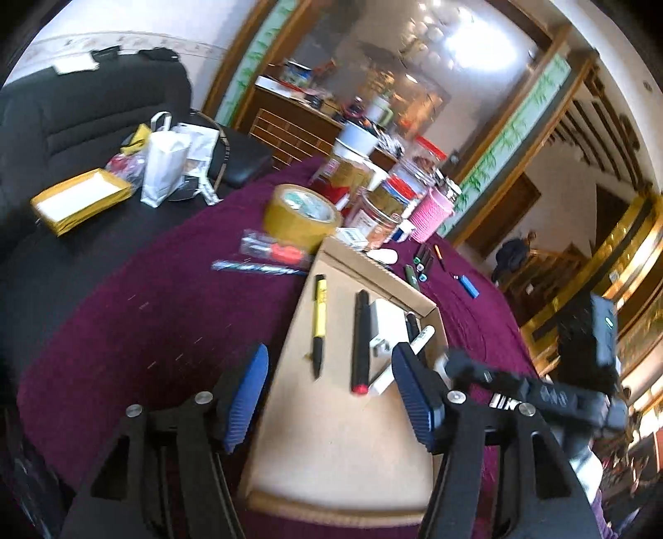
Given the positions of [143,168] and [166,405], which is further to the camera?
[143,168]

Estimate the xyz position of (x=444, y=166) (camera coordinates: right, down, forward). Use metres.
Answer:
(0.692, -0.682, 1.329)

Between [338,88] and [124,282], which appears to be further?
[338,88]

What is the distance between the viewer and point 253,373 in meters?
0.103

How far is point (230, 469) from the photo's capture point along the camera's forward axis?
0.133 metres

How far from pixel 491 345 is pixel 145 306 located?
25.07 inches

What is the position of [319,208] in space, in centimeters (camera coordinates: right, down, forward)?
(-1.7, -10.9, 38.3)

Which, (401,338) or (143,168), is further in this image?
(143,168)

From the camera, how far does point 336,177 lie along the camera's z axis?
0.424 metres

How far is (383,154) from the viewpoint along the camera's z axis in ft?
3.803

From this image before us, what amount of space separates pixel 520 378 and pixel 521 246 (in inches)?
140.05

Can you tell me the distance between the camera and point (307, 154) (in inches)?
49.11

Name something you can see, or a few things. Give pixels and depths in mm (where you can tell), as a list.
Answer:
- shallow brown cardboard tray (331,435): 190 mm
- white-barrelled marker (422,338)
- slim yellow-and-black pen (318,324): 264 mm
- purple cloth-covered table (137,331): 161 mm
- flat white rectangular box (387,327): 292 mm

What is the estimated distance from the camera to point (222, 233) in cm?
29.4

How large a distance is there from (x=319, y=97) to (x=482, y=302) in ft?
4.409

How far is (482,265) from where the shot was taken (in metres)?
4.311

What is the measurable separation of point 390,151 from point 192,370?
130.2 cm

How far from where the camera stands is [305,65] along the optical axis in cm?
100.9
